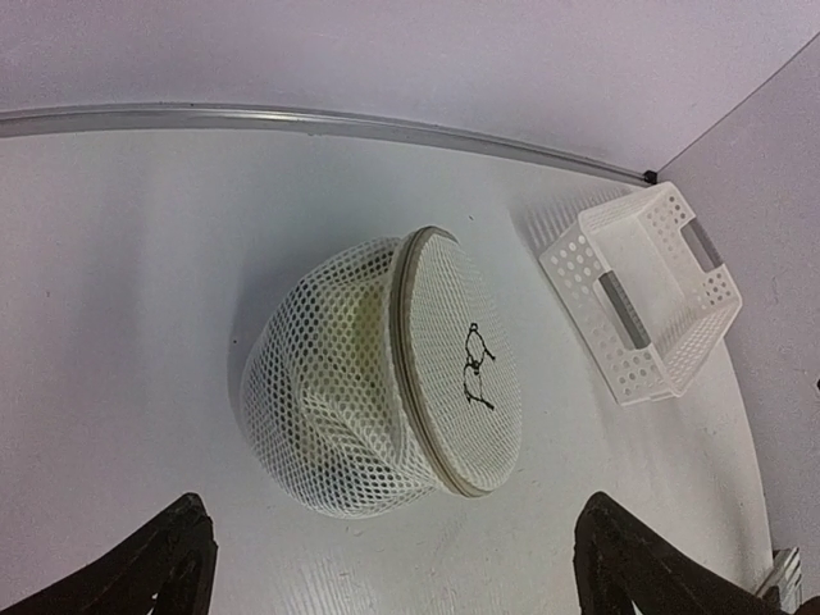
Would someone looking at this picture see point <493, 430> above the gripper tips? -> Yes.
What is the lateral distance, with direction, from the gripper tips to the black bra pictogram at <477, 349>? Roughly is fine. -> Lining my fingers up with the black bra pictogram at <477, 349> takes a sideways move of 5 centimetres right.
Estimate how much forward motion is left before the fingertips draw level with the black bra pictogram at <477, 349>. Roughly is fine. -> Projected onto the approach axis, the distance from the fingertips to the black bra pictogram at <477, 349> comes to 17 centimetres.
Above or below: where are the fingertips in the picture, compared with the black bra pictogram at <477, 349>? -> In the picture, the fingertips are below the black bra pictogram at <477, 349>.
